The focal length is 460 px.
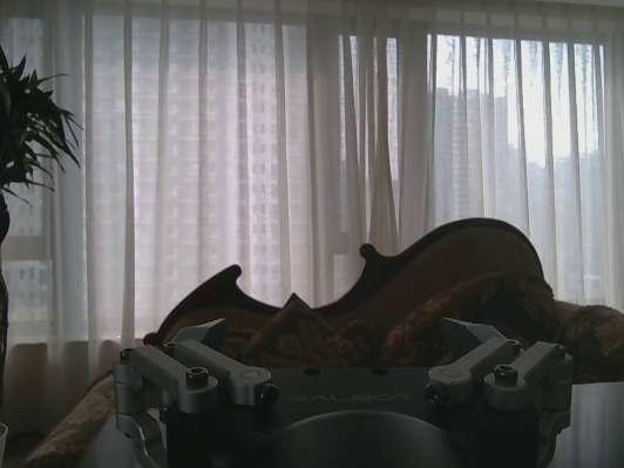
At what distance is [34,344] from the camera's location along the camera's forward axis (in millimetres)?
2306

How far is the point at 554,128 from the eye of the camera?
8.954 ft

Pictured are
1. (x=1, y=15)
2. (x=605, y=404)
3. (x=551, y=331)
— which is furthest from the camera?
(x=1, y=15)

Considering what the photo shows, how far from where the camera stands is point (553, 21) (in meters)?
2.73

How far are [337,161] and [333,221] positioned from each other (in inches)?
12.88

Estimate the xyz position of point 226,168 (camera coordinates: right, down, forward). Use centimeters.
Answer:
(-44.8, -34.9, 242.0)

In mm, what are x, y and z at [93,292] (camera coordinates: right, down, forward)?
(-1104, 294, 2325)

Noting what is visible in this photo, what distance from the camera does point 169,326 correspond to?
1775mm

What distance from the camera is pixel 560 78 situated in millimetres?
2736

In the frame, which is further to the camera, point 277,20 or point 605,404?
point 277,20

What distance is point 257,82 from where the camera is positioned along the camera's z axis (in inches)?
95.96

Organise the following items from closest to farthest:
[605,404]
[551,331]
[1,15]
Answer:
1. [605,404]
2. [551,331]
3. [1,15]

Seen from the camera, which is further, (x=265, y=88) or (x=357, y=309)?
(x=265, y=88)

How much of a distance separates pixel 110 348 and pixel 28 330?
43.9 cm

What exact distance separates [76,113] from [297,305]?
1560mm

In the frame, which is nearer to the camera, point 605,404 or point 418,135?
point 605,404

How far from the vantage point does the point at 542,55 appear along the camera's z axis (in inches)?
107.11

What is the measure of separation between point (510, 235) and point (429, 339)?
2.173ft

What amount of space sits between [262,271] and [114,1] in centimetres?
158.4

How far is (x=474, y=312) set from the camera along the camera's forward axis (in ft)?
5.56

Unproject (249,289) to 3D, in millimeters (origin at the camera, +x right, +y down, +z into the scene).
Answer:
(-331, 287, 2440)

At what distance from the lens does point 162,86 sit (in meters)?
2.36

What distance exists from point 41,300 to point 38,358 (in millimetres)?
284
